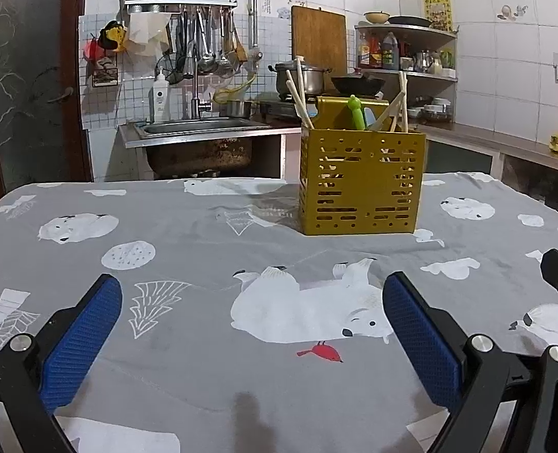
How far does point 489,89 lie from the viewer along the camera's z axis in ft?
5.359

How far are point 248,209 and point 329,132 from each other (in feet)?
0.555

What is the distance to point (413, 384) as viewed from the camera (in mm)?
185

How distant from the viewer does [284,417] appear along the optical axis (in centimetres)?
16.7

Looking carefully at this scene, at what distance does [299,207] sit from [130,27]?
1.270 m

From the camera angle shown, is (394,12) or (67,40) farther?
(394,12)

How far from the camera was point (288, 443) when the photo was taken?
0.150 m

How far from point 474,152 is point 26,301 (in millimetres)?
1739

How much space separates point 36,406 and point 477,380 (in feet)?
0.304

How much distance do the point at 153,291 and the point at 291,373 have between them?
148 mm

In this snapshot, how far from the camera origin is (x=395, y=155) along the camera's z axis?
14.14 inches

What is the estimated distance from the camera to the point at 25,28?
952 millimetres

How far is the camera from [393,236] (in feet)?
1.269

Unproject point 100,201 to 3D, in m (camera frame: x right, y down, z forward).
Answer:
(-0.287, -0.035, 0.456)

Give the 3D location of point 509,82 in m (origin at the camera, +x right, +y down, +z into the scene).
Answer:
(1.513, -0.846, 1.481)

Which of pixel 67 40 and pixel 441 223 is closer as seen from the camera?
pixel 441 223

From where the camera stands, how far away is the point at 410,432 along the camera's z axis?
150 mm

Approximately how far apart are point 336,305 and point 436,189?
0.393 m

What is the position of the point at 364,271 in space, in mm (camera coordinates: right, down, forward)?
(88, 47, 318)

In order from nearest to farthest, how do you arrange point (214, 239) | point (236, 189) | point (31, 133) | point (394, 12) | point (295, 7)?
point (214, 239), point (236, 189), point (31, 133), point (295, 7), point (394, 12)

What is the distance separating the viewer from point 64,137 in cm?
128.8

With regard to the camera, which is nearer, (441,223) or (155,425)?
(155,425)

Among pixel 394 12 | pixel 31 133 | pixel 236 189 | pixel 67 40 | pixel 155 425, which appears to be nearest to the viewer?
pixel 155 425
